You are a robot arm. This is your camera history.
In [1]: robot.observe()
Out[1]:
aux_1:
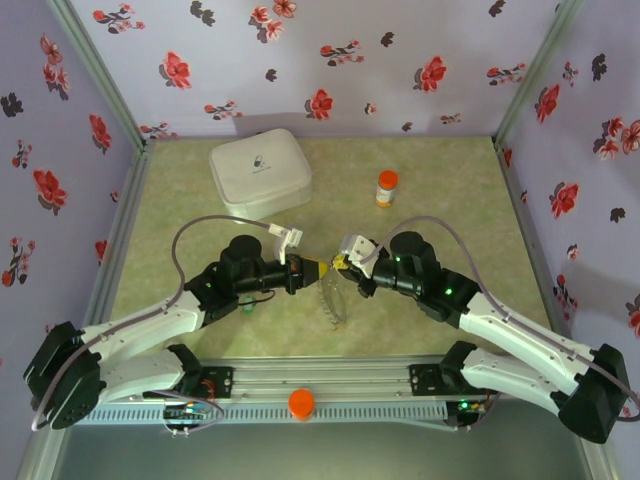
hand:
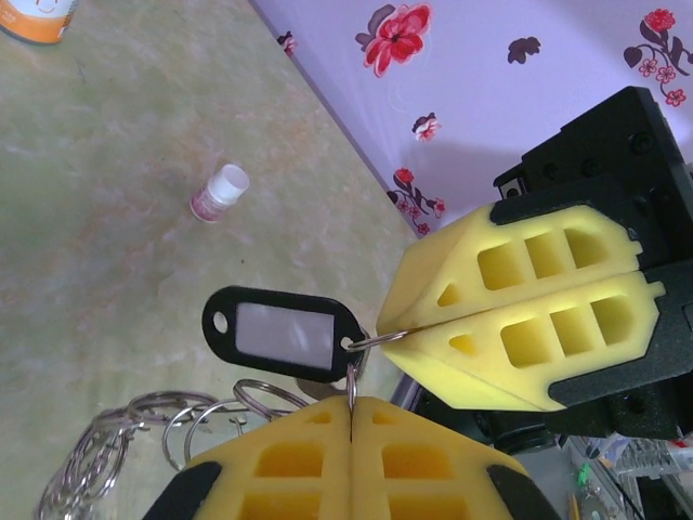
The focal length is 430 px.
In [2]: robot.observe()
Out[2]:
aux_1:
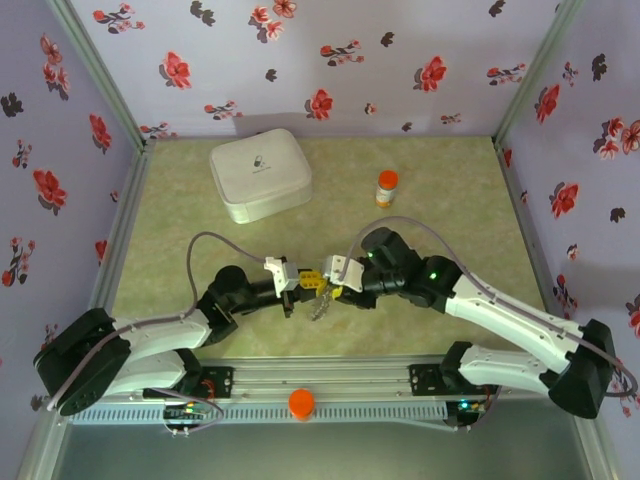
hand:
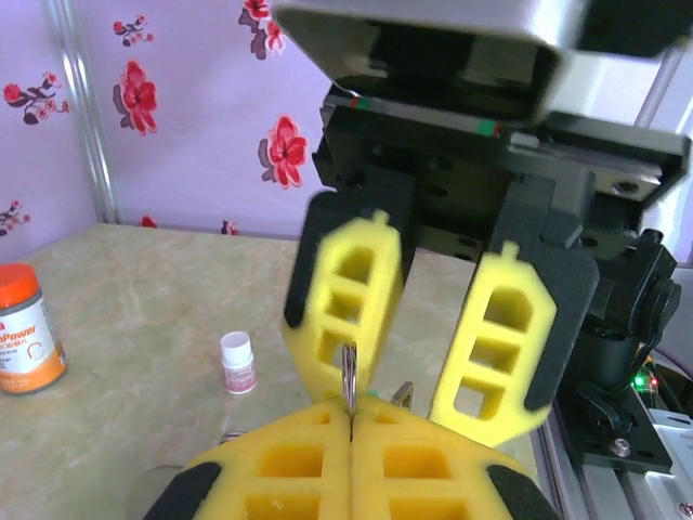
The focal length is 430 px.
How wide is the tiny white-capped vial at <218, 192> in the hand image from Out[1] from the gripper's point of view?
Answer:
2.6 centimeters.
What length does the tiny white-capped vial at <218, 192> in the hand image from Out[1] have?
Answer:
5.7 centimeters.
